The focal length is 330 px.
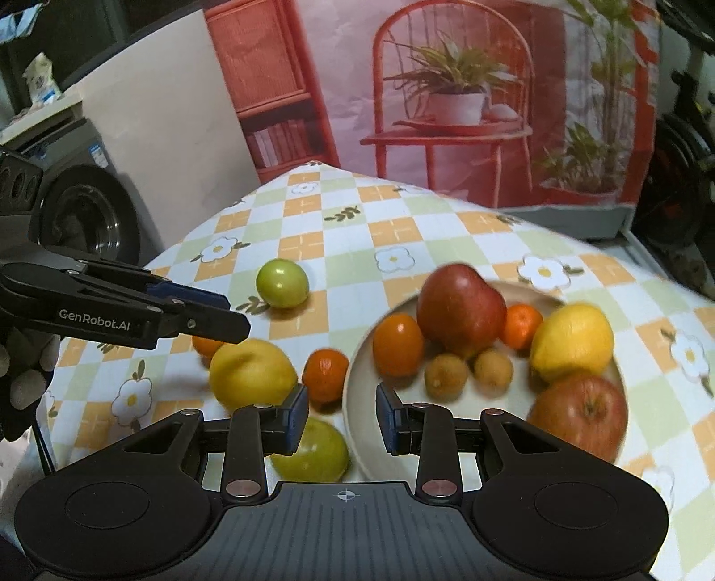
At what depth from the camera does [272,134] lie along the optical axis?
70.4 centimetres

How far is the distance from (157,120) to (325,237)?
99.8 cm

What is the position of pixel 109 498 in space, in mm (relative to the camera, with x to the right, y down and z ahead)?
(-45, 36, 45)

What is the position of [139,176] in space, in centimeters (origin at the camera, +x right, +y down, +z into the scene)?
(-78.1, -52.4, 103.2)

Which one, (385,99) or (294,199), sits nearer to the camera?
(294,199)

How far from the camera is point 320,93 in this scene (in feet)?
2.088

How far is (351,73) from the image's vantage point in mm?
604

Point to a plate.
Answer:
[405,396]

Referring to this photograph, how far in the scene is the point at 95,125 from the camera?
849mm

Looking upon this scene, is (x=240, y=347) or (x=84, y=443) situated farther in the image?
(x=84, y=443)

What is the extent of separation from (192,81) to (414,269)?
40.76 inches

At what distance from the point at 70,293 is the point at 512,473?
6.21 inches

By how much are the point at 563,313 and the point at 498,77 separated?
0.729 metres

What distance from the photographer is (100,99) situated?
0.782 metres

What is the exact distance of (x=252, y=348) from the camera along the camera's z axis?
218mm

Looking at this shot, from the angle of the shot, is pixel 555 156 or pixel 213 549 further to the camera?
pixel 555 156

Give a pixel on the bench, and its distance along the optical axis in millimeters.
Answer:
(402, 233), 366 millimeters

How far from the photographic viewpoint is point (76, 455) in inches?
9.10

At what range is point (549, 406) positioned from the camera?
148 millimetres
